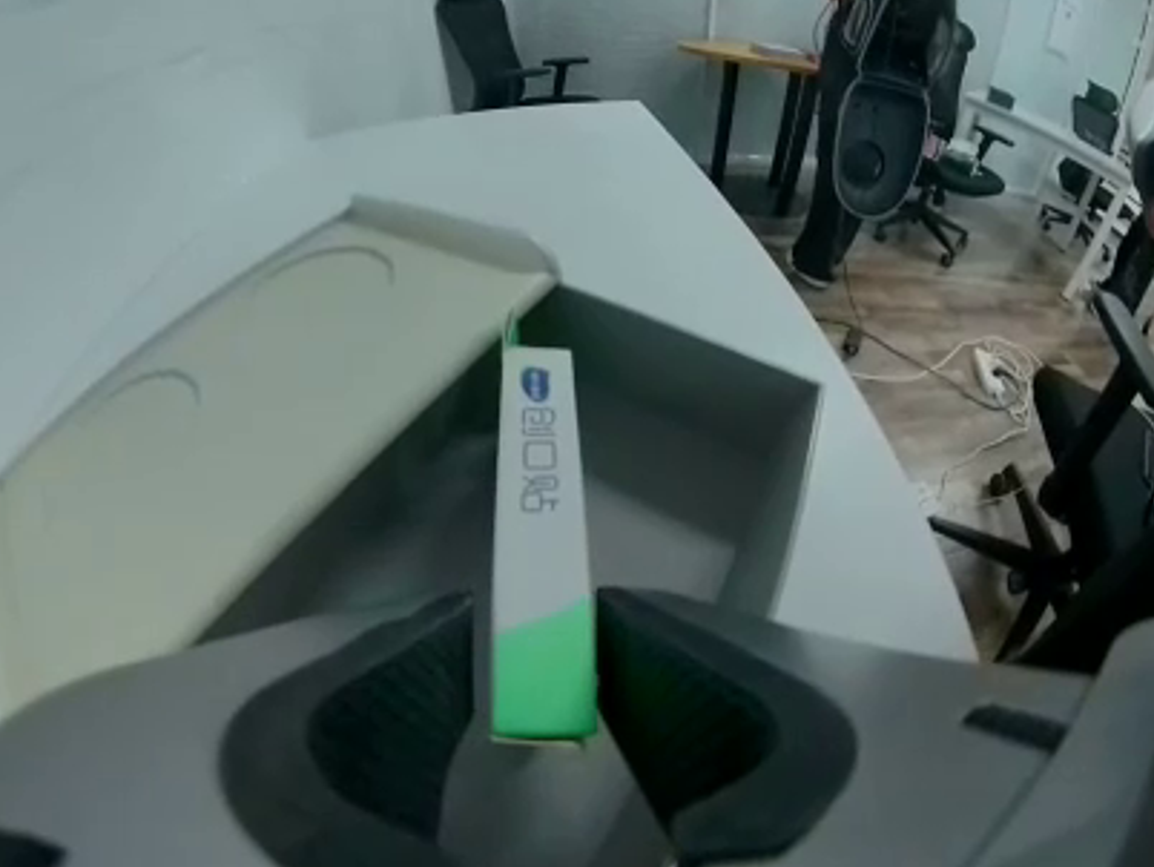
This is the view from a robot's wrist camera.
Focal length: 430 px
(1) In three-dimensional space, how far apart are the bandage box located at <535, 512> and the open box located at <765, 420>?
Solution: 10 cm
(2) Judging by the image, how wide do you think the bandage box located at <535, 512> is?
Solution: 2 cm
